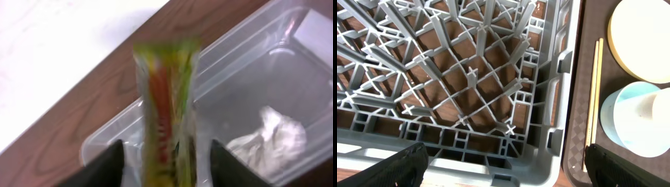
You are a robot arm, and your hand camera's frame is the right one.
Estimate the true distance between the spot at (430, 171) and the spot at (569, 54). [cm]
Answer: 19.9 centimetres
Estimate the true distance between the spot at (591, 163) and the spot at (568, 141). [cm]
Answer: 20.7 centimetres
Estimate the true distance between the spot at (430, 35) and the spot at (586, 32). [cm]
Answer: 28.3 centimetres
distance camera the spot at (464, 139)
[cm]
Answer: 25.1 centimetres
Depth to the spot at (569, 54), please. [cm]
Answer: 20.7 centimetres
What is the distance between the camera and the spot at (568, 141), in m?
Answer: 0.284 metres
